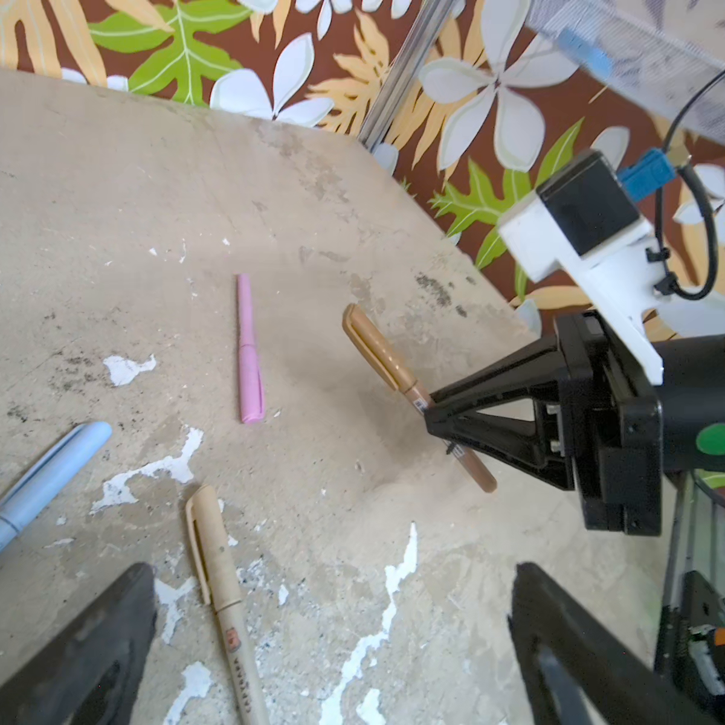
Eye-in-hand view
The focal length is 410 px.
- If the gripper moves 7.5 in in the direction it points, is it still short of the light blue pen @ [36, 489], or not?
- No.
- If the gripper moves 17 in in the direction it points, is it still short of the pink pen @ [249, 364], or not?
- No.
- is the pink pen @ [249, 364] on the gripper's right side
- No.
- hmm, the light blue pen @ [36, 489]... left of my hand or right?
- Left.
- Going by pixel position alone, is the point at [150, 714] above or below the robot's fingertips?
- Below.
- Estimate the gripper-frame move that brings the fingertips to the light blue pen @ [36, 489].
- 5.3 in left, 1.8 in down, 3.2 in forward.
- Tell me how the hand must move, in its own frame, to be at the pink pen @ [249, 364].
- 2.2 in left, 1.8 in down, 7.7 in forward.
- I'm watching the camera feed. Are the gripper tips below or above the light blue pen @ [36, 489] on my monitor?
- Below.
